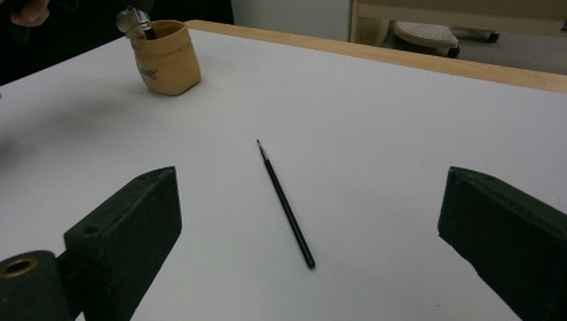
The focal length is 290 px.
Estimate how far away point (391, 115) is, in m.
0.322
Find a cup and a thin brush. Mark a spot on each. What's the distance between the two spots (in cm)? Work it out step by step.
Cup: at (166, 63), depth: about 36.7 cm
Thin brush: at (285, 201), depth: about 24.2 cm
Difference across the image: about 21.7 cm
Depth difference = 36.7 - 24.2 = 12.5 cm
Total distance = sqrt(difference across the image^2 + depth difference^2) = sqrt(21.7^2 + 12.5^2) = 25.0 cm
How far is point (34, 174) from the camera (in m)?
0.301
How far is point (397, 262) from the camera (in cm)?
19.9
